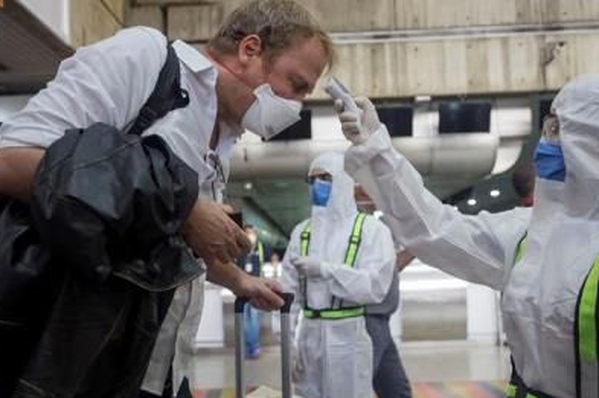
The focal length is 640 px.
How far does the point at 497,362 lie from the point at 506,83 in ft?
11.0

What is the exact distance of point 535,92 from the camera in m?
7.86

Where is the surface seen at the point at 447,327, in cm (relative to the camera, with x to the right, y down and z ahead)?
(202, 175, 867)

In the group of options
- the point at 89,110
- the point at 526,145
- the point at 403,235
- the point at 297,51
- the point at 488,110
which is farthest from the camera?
the point at 526,145

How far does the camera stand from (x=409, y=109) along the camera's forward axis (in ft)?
25.9

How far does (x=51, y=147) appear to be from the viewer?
87 centimetres

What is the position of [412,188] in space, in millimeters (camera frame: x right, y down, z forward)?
(285, -26, 1619)

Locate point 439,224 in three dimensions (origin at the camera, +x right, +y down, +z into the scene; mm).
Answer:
(357, 66, 1626)

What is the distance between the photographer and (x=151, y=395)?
3.63 ft

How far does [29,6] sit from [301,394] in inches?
112

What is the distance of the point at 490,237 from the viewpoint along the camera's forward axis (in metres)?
1.64

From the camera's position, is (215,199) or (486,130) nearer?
(215,199)

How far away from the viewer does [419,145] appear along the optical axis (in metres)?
7.92

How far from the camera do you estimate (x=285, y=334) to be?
5.91ft

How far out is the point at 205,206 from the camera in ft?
3.19

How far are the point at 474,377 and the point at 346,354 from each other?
322cm

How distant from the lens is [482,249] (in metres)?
1.63

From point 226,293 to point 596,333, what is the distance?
25.7ft

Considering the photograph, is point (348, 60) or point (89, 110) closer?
point (89, 110)

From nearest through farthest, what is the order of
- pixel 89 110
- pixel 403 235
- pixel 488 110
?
pixel 89 110, pixel 403 235, pixel 488 110

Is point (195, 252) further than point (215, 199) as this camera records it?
No

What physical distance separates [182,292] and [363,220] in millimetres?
2410

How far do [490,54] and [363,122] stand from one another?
6.77 meters
